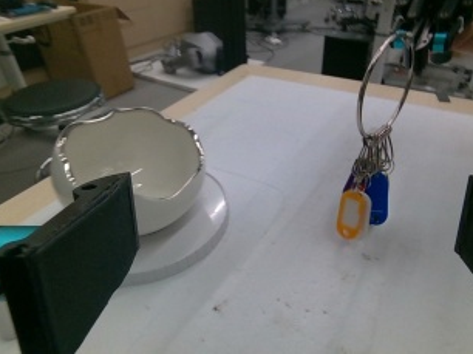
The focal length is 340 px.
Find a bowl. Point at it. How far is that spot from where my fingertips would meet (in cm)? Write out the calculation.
Where the fingertips would meet: pixel (291, 190), depth ≈ 11.4 cm
Bowl: pixel (129, 141), depth ≈ 35.6 cm
Forward = object depth - fingertip depth = 35.6 - 11.4 = 24.2 cm
Right of the fingertips ≈ -15.2 cm
Down from the fingertips ≈ -3.6 cm
Total distance = √(forward² + right² + down²) = √(24.2² + (-15.2)² + (-3.6)²) = 28.8 cm
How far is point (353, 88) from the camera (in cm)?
69.6
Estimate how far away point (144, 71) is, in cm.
260.0
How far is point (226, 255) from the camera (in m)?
0.324
